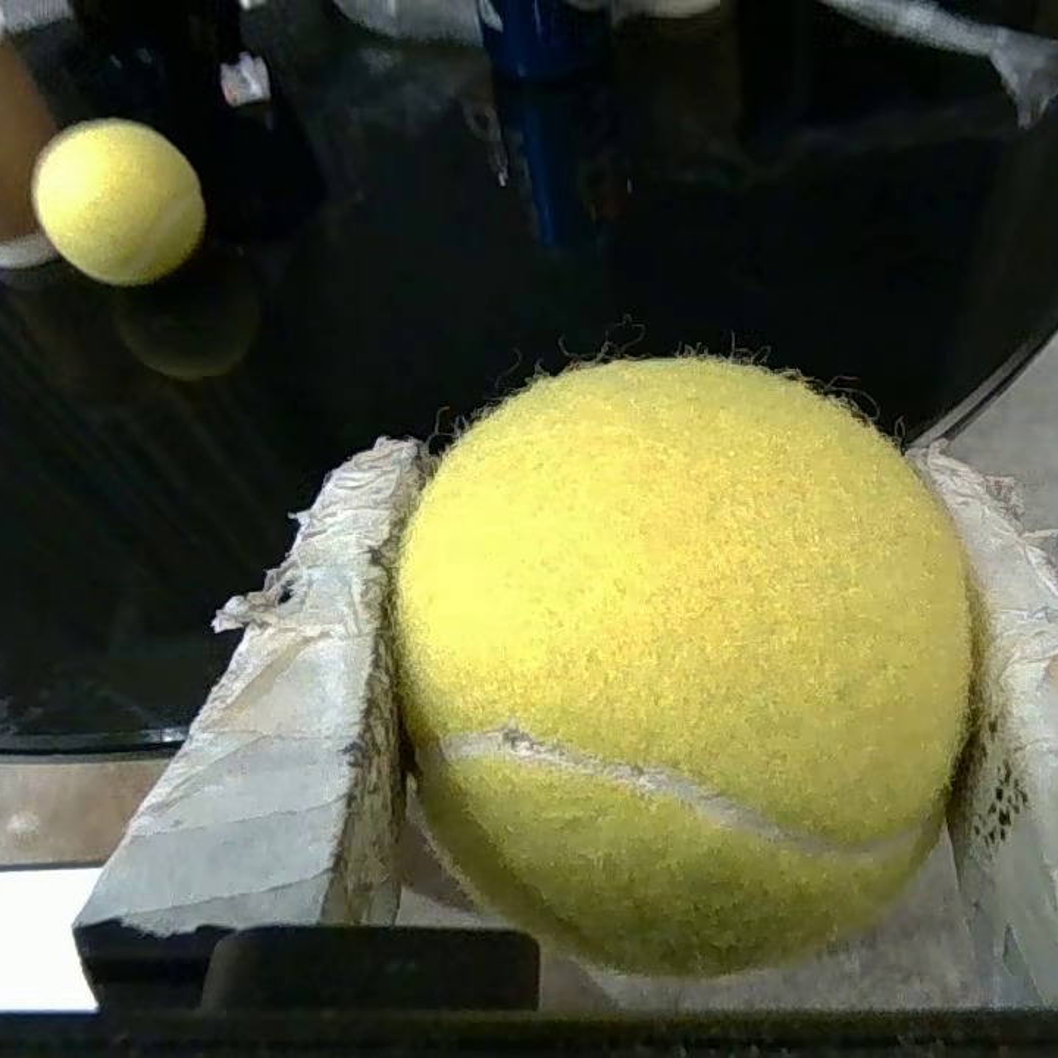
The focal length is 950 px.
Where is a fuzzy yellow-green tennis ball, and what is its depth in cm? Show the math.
Position in the image: (118, 203)
Edges: (63, 256), (172, 146)
Span in the image = sqrt((172 - 63)**2 + (256 - 146)**2) = 155 px
Actual span ~ 6.5 cm
Depth = focal length * actual span / span in the image = 950 * 6.5 / 155 = 39.8 cm
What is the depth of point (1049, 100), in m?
0.43
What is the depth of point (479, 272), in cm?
41.1
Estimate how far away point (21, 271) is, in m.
0.45
